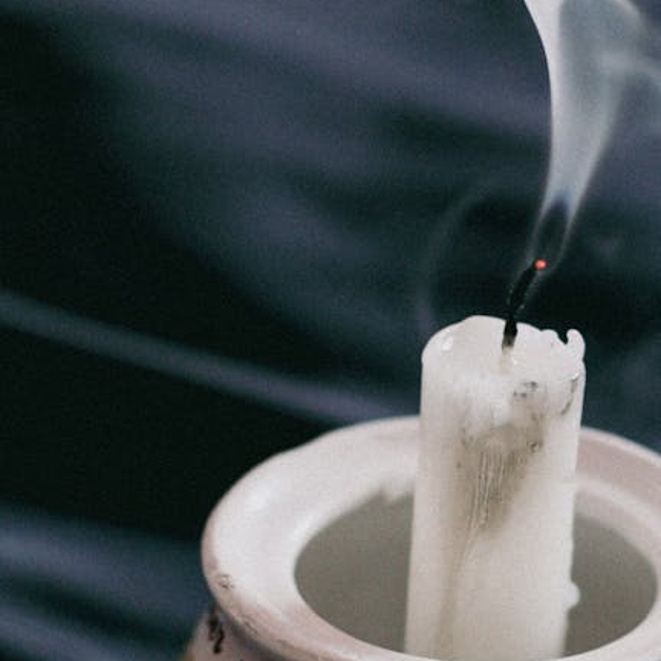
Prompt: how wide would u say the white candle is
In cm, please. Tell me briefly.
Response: About 2.1 cm across.

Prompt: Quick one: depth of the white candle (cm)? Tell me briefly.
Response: About 36.6 cm from the camera.

